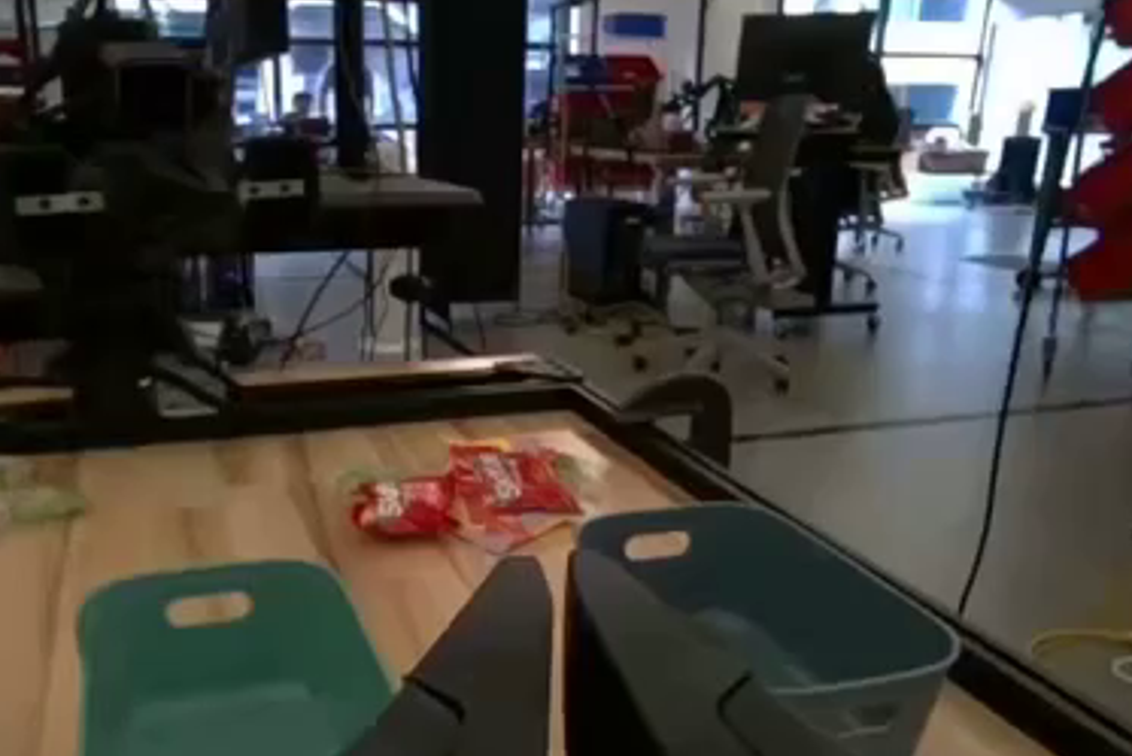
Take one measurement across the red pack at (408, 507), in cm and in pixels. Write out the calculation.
Physical size ≈ 5.8 cm
Endpoints: (353, 507), (450, 507)
Size in pixels = 450 - 353 = 97 px
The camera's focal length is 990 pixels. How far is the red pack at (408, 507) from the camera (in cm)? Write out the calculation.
Distance = focal length × physical size / size in pixels = 990 × 5.8 / 97 = 59.2 cm
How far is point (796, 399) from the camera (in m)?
3.653
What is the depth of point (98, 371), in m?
0.714
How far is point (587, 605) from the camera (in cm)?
9.0
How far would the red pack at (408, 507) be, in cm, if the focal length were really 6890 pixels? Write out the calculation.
Distance = focal length × physical size / size in pixels = 6890 × 5.8 / 97 = 412.0 cm
